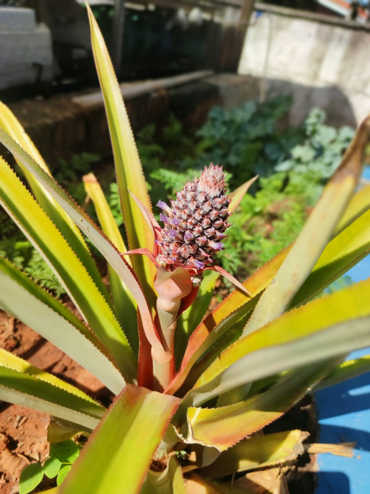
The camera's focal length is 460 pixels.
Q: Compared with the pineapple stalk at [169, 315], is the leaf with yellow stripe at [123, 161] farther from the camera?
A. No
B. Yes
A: B
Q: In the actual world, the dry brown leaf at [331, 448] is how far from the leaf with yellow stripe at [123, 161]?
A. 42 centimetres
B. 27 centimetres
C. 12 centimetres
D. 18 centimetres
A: A
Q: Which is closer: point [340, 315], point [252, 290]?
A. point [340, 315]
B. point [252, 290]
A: A
